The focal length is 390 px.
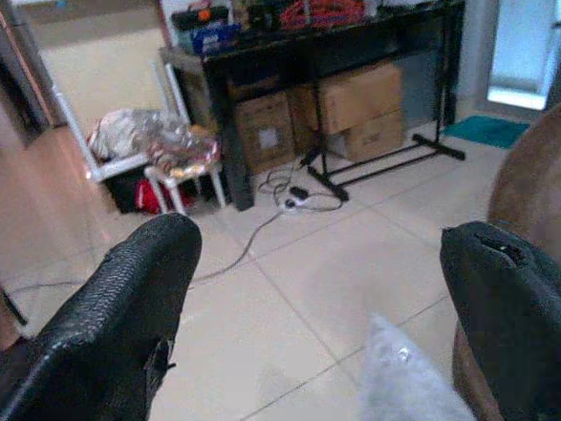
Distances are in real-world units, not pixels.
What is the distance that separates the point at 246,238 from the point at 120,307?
151.4cm

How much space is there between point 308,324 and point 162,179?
860mm

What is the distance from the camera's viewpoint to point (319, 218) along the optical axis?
1605 mm

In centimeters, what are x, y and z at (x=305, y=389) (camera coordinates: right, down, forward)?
(6.4, 45.4, 98.8)

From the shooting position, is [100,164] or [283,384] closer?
[283,384]

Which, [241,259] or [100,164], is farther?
[100,164]

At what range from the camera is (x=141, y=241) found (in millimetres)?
81

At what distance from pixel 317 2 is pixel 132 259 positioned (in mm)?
1601

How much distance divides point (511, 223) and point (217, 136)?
1228 mm

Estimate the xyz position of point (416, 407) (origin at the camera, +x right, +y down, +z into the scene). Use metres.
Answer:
(0.189, 0.274, 0.536)

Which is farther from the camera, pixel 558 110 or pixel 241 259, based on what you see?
pixel 241 259

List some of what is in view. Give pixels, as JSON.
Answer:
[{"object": "cable", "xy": [268, 221]}, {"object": "black rack", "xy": [343, 47]}]

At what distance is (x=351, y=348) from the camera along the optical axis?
106.1 centimetres

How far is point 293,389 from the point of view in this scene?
993 millimetres

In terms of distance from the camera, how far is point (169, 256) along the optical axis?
0.275 feet

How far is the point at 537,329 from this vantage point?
0.214 ft

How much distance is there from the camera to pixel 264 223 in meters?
1.637

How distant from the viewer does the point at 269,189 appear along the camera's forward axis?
1.874 m
